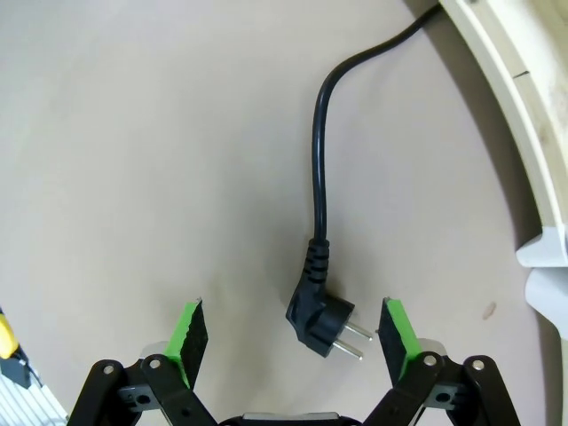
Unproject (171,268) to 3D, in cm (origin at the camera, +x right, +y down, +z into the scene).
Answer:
(-7.2, 3.1, 19.6)

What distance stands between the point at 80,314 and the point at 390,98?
264 millimetres

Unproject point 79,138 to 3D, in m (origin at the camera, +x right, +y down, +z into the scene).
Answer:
(-0.141, -0.056, 0.185)

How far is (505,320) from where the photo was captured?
215 mm

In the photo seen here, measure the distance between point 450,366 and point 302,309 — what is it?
0.100m

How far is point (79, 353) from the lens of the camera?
0.195 meters

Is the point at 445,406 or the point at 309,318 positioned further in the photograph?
the point at 309,318

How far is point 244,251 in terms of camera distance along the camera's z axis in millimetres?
198

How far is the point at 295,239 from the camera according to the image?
200 millimetres

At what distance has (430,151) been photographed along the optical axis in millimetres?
201

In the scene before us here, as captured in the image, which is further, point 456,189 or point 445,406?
point 456,189

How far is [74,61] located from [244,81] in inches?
5.20

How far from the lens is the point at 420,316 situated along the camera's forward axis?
0.209m

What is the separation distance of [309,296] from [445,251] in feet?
0.348

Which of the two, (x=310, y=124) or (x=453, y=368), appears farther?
(x=310, y=124)

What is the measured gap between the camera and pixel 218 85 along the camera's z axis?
19.0 cm

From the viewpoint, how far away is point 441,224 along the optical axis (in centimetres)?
20.5

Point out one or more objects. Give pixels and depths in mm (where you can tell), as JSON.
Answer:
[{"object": "long thin black power cable", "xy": [319, 177]}, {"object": "matte brown tabletop", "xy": [134, 133], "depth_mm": 188}, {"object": "white base board", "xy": [532, 133], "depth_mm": 150}, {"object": "chunky black angled plug", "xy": [312, 316], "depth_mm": 177}]
